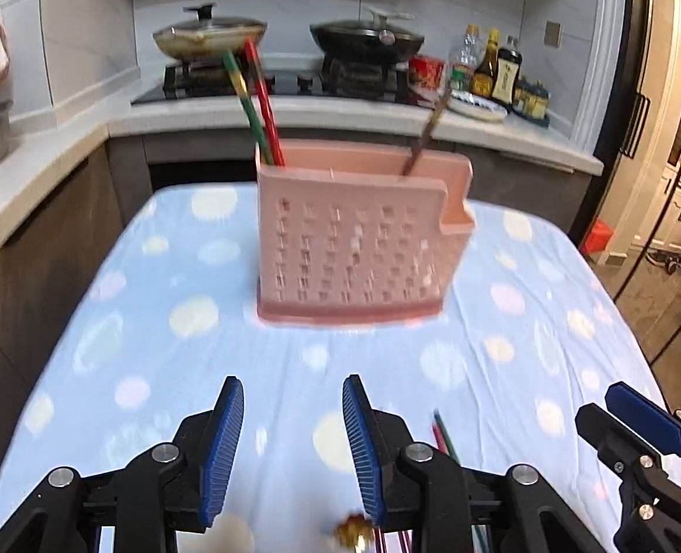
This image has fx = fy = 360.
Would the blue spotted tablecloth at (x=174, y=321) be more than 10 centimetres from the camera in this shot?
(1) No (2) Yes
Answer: (2) Yes
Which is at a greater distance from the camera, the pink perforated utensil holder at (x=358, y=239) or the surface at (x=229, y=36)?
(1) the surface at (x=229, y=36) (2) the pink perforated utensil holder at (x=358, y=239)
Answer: (1) the surface at (x=229, y=36)
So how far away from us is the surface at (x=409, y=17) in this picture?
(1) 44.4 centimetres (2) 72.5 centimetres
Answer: (2) 72.5 centimetres
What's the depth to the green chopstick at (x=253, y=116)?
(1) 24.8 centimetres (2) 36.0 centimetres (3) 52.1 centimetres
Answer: (1) 24.8 centimetres
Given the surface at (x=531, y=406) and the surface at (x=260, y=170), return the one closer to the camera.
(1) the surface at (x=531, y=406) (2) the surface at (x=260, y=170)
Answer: (2) the surface at (x=260, y=170)
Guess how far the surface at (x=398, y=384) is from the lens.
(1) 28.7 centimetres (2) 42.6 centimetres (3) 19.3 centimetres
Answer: (1) 28.7 centimetres
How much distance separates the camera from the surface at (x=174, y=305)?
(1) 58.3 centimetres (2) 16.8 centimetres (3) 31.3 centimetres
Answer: (3) 31.3 centimetres
